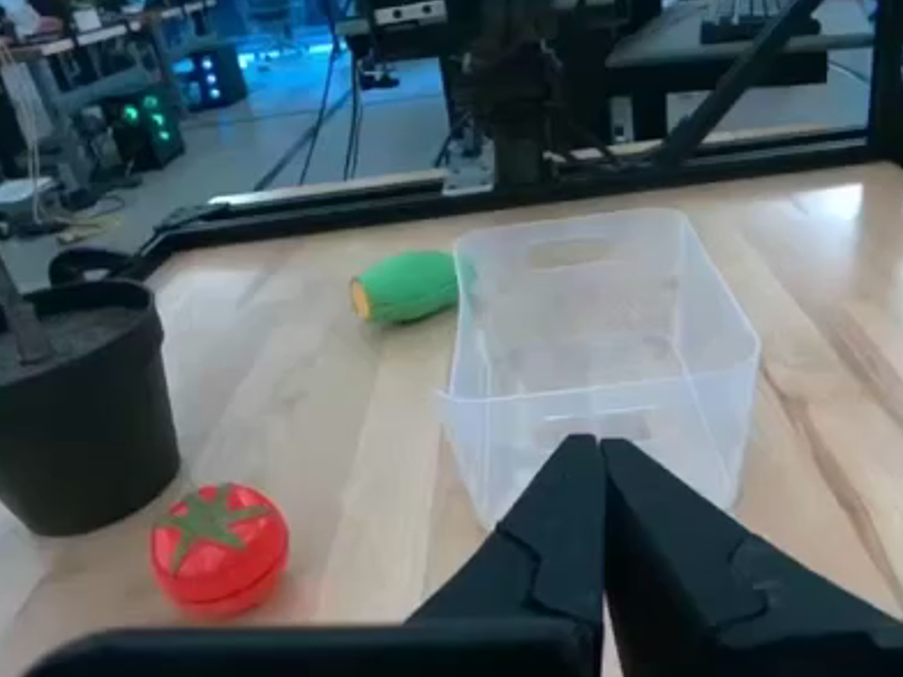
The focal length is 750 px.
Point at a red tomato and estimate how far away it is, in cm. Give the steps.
Pixel: (218, 548)
Edge pixels: (151, 549), (287, 549)
Size in the image = 287 - 151 = 136 px
Real size ~ 5.4 cm
Distance from the camera = focal length * real size / size in the image = 750 * 5.4 / 136 = 29.8 cm
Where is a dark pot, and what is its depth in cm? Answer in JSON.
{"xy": [35, 407], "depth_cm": 33.0}
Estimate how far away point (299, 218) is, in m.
0.751
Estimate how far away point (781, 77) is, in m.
1.019
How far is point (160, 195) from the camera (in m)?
3.838
